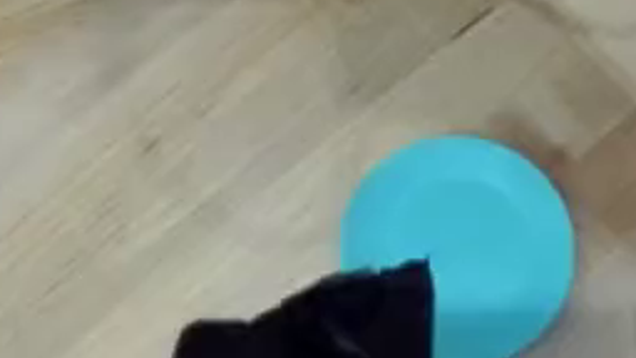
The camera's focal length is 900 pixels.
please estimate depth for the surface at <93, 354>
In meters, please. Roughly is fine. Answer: 0.45 metres.
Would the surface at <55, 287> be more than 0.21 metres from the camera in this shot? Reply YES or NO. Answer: YES.
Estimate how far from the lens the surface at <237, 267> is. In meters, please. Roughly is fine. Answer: Looks like 0.45 metres.
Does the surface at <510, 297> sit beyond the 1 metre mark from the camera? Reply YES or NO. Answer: NO.
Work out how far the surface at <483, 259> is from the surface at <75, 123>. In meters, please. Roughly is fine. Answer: 0.22 metres
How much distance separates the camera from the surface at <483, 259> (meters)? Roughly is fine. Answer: Somewhere near 0.44 metres.
